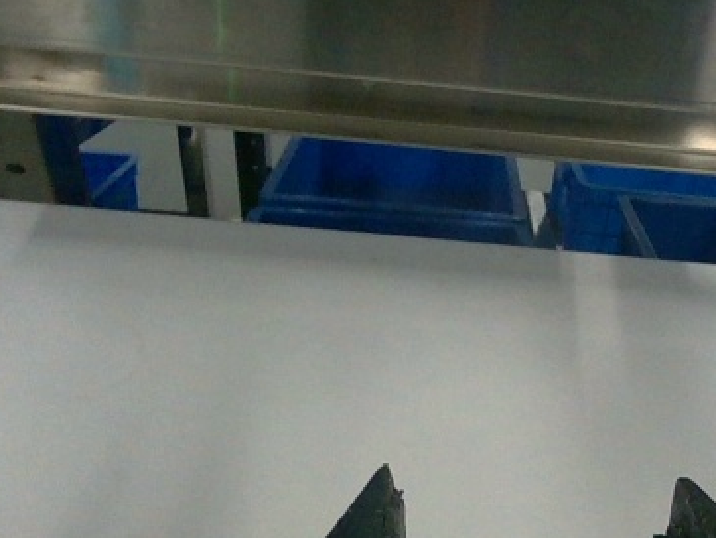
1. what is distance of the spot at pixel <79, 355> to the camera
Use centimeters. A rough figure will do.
40 cm
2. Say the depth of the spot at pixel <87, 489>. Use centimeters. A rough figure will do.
34 cm
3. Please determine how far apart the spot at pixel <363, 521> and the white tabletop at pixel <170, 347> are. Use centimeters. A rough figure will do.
33 cm
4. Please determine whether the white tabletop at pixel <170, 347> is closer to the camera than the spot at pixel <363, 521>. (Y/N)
N
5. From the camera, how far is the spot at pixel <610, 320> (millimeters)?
425 mm
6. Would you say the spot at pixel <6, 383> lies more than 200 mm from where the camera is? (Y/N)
Y
